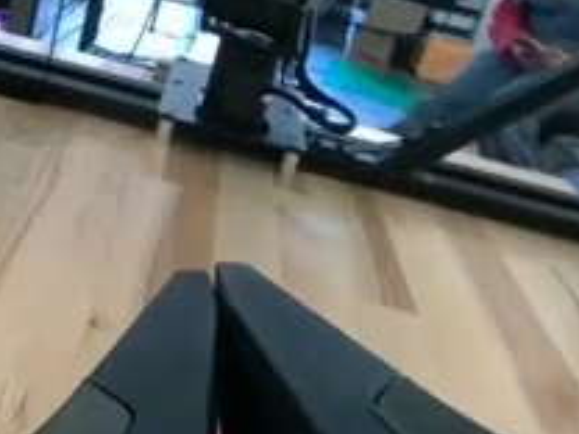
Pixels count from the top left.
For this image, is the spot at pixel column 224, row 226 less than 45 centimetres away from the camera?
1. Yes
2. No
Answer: 2
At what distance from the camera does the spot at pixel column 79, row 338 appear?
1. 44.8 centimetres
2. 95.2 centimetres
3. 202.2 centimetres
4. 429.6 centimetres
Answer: 1
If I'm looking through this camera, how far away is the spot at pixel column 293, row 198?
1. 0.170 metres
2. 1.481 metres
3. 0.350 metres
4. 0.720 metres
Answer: 4
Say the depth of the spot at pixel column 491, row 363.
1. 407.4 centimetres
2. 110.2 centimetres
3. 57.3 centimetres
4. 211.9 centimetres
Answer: 3
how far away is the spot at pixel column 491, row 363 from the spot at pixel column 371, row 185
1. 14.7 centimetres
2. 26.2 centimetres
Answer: 2
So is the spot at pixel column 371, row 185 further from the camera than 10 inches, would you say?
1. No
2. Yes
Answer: 2
